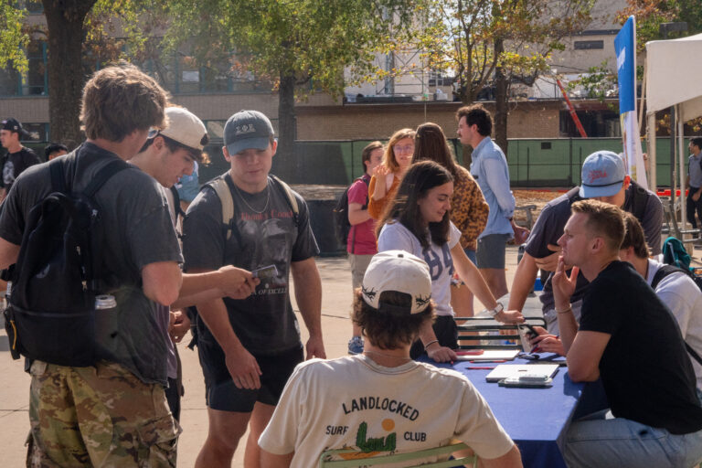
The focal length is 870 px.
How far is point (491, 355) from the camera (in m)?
4.16
